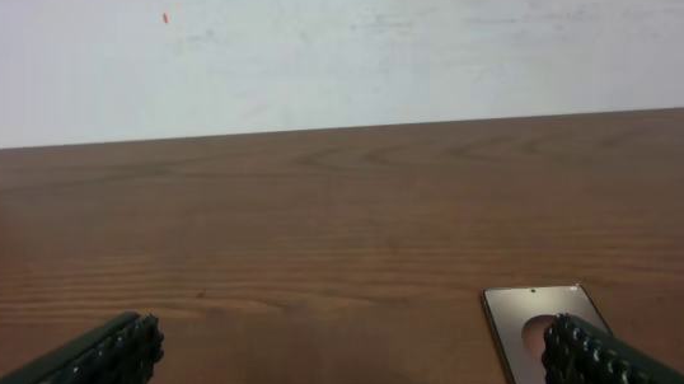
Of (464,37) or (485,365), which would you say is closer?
(485,365)

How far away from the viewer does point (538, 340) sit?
0.283 meters

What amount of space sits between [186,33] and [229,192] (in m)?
0.235

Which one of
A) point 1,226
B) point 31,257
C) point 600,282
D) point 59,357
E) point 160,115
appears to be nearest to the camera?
point 59,357

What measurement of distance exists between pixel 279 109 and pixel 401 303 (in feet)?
1.244

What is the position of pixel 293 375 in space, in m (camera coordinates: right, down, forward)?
(-0.032, 0.122, 0.274)

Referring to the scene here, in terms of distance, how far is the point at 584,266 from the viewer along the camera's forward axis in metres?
0.341

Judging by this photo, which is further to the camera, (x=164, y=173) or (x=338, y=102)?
(x=338, y=102)

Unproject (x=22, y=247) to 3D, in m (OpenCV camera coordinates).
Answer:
(-0.317, 0.055, 0.412)

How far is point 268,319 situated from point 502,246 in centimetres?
21.4

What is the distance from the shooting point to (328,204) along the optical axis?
1.468 feet

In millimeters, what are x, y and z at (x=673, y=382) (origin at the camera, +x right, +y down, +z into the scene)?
(53, 31, 65)

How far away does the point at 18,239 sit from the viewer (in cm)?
42.3

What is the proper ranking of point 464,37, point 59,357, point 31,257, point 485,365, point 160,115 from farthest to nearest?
point 160,115
point 464,37
point 31,257
point 485,365
point 59,357

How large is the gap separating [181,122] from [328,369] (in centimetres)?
46.2

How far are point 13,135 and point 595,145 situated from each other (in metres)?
0.818

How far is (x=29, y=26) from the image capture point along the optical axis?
0.536m

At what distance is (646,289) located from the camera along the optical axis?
0.315 meters

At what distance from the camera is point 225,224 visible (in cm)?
42.6

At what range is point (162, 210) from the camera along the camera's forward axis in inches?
17.89

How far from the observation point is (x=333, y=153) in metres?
0.551

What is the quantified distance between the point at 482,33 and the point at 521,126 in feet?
0.469
